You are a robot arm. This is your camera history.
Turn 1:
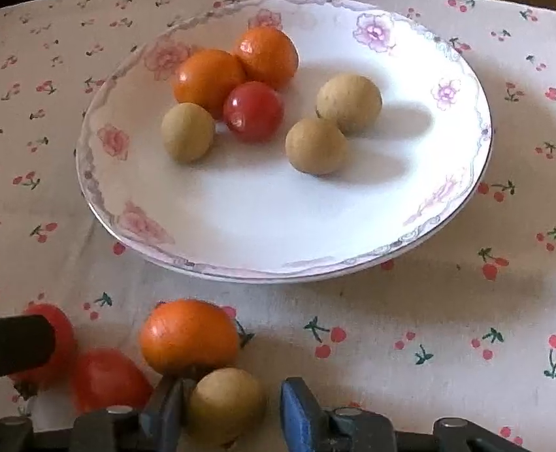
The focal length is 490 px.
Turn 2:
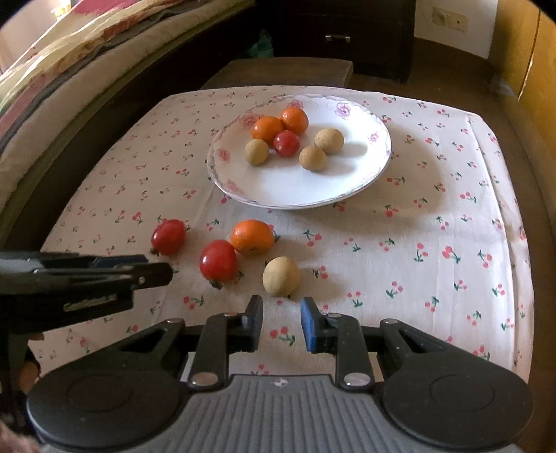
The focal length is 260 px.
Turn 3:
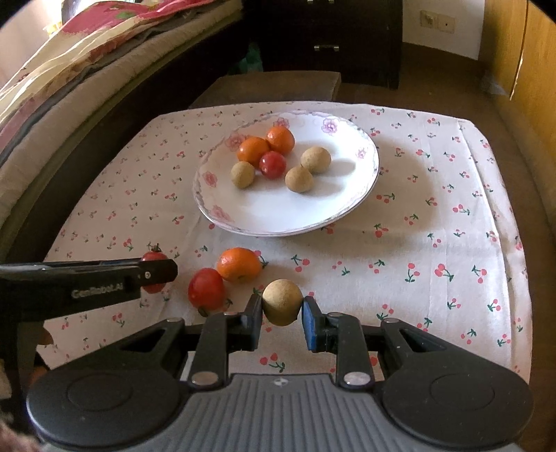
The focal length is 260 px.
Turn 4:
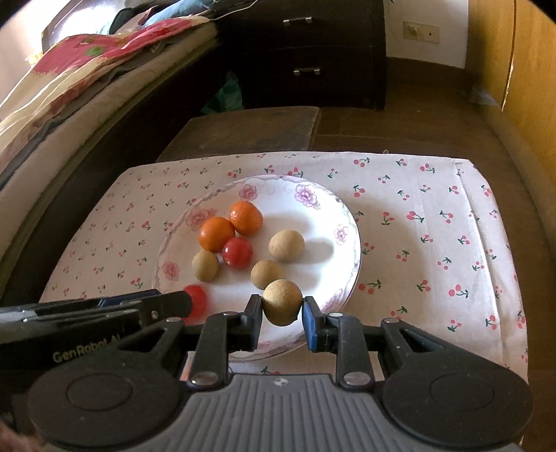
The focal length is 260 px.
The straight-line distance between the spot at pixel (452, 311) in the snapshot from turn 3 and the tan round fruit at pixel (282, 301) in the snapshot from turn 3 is 0.143 metres.
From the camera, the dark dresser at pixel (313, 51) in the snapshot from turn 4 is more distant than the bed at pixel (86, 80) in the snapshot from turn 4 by 0.376 metres.
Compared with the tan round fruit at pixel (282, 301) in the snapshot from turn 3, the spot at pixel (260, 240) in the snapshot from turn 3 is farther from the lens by 0.104 metres.
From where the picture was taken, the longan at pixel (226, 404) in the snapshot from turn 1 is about 0.129 metres away.
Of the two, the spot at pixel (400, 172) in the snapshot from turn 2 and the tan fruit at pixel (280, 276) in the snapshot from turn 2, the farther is the spot at pixel (400, 172) in the snapshot from turn 2.
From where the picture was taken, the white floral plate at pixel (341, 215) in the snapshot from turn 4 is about 0.221 metres away.
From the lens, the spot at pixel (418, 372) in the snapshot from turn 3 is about 0.054 metres away.
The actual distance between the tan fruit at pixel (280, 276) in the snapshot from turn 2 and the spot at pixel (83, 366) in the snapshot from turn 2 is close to 0.147 metres.
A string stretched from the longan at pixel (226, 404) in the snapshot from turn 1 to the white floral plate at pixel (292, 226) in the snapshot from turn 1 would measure 0.093 metres.
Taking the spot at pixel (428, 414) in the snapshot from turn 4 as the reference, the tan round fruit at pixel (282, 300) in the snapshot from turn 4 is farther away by 0.095 metres.
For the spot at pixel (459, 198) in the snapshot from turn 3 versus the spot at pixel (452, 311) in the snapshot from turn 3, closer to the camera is the spot at pixel (452, 311) in the snapshot from turn 3.
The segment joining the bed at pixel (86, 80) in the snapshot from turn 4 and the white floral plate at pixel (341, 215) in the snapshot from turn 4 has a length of 0.543 metres.
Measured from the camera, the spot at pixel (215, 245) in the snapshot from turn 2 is 0.204 metres away.
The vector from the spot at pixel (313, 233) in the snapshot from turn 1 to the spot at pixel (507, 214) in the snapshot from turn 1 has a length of 0.091 metres.
